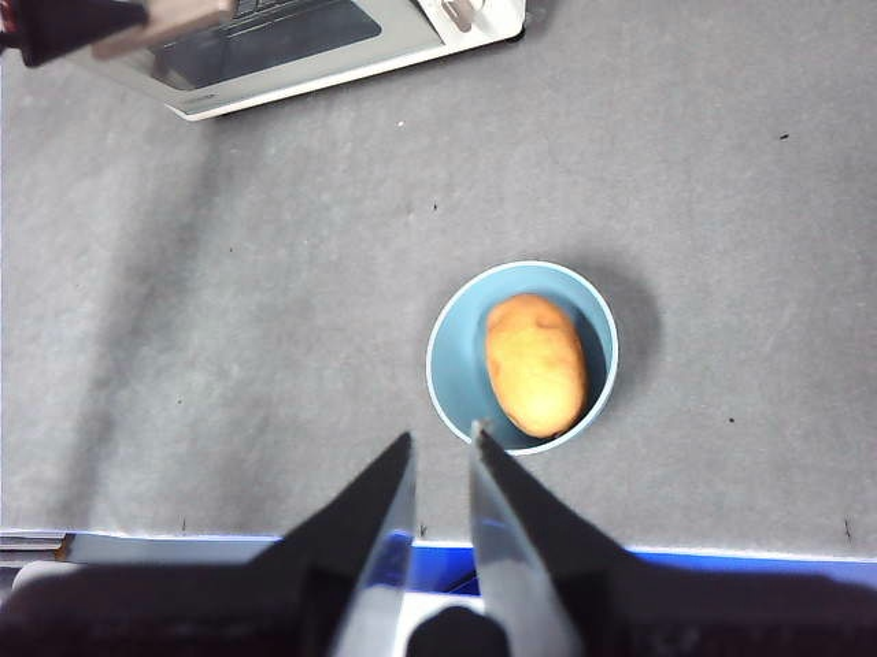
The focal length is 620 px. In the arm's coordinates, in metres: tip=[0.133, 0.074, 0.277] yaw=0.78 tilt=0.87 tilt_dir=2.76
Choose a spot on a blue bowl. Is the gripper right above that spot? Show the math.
Blue bowl: at (461, 370)
Spot straight below the gripper: (640, 540)
Gap right in the image ≈ -0.099 m
Gap up in the image ≈ 0.106 m
Image right, in the arm's axes = (cos(yaw), sin(yaw)) = (cos(0.78), sin(0.78)) = (0.711, 0.703)
Image up, in the arm's axes = (-sin(yaw), cos(yaw)) = (-0.703, 0.711)
Move = gap right × image right + gap up × image up = -0.099 × (0.711, 0.703) + 0.106 × (-0.703, 0.711) = (-0.145, 0.006) m
Target = tip + move = (0.133, 0.074) + (-0.145, 0.006) = (-0.012, 0.080) m
Length of the move = √((-0.145)² + 0.006²) = 0.145 m
Lined up (within 0.02 m)? 0.145 ≥ 0.02, so no
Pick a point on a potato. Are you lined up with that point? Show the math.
Potato: at (535, 364)
Spot straight below the gripper: (640, 540)
Gap right in the image ≈ -0.039 m
Gap up in the image ≈ 0.091 m
Image right, in the arm's axes = (cos(yaw), sin(yaw)) = (cos(0.78), sin(0.78)) = (0.711, 0.703)
Image up, in the arm's axes = (-sin(yaw), cos(yaw)) = (-0.703, 0.711)
Move = gap right × image right + gap up × image up = -0.039 × (0.711, 0.703) + 0.091 × (-0.703, 0.711) = (-0.092, 0.037) m
Target = tip + move = (0.133, 0.074) + (-0.092, 0.037) = (0.041, 0.111) m
Length of the move = √((-0.092)² + 0.037²) = 0.099 m
Lined up (within 0.02 m)? 0.099 ≥ 0.02, so no
